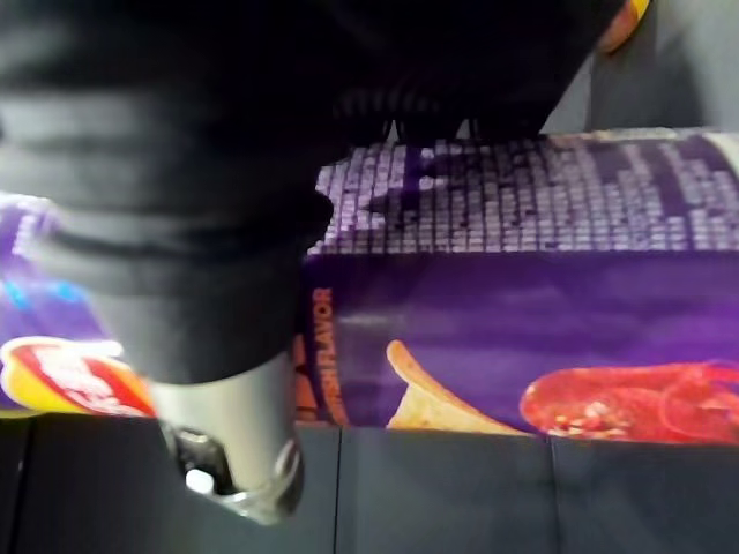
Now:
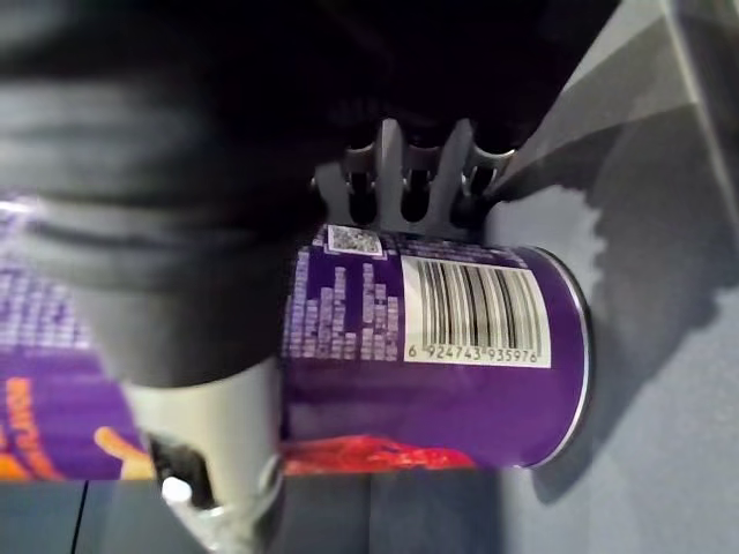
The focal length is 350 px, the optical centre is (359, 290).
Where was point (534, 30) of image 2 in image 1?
on the gripper
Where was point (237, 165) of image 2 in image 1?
on the gripper
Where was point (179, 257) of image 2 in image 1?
on the gripper
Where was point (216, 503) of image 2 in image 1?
on the gripper
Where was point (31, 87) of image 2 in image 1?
on the gripper
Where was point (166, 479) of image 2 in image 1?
on the gripper
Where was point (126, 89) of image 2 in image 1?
on the gripper
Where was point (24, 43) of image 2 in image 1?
on the gripper
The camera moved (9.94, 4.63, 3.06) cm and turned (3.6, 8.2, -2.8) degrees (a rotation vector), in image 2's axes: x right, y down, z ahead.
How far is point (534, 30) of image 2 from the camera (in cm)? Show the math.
In image 1: it moves with the camera, so can't triangulate
Estimated depth ≈ 5.9 cm
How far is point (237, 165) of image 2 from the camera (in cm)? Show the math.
In image 1: it moves with the camera, so can't triangulate
Estimated depth ≈ 4.5 cm
